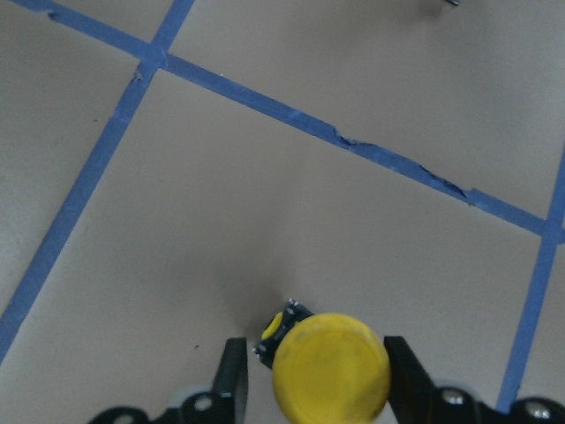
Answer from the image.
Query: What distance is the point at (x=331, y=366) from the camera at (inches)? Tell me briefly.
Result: Its depth is about 5.4 inches.
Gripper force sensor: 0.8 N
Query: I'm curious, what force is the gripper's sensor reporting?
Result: The gripper's force sensor reports 0.8 N.
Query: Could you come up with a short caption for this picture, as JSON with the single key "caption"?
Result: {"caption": "A round yellow object between dark gripper fingers above a pale surface marked with blue tape"}
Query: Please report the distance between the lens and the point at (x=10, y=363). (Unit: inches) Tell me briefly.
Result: The depth is 7.4 inches.
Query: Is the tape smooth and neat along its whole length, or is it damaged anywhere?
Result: It is wrinkled or torn along its edge in a few places.
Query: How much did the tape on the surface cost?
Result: The photo can't tell.
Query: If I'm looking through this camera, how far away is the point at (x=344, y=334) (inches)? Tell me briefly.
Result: 5.5 inches or so.
